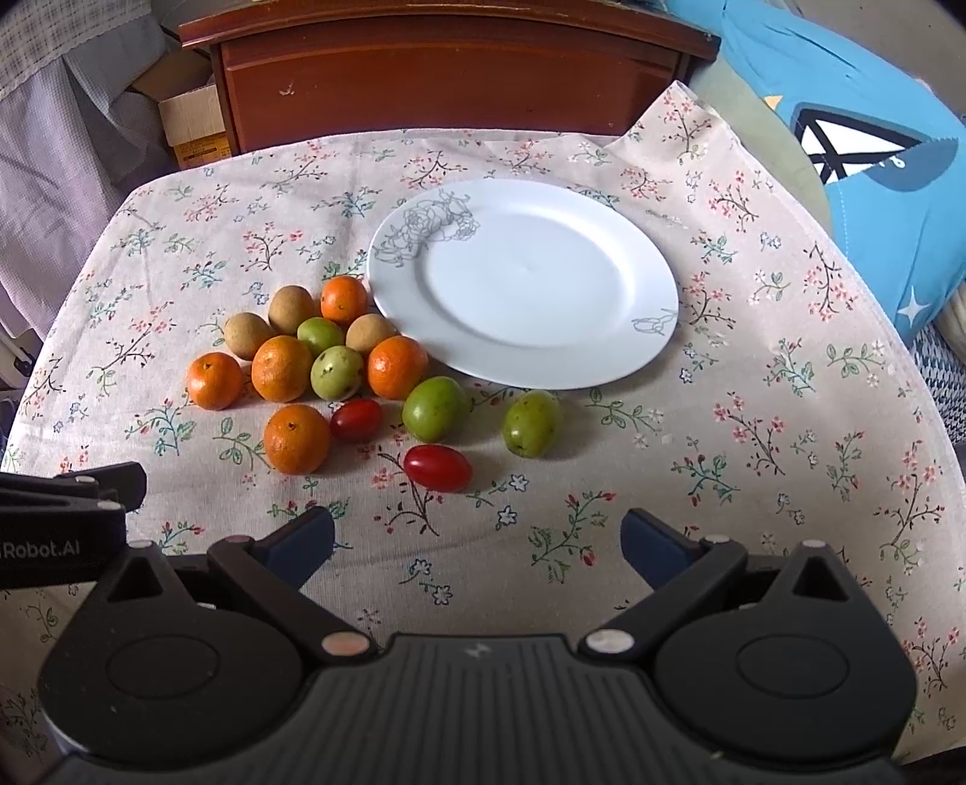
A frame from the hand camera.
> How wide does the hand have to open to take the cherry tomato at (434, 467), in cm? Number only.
2.1
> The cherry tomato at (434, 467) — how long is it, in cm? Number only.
3.2
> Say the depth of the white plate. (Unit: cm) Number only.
28.5
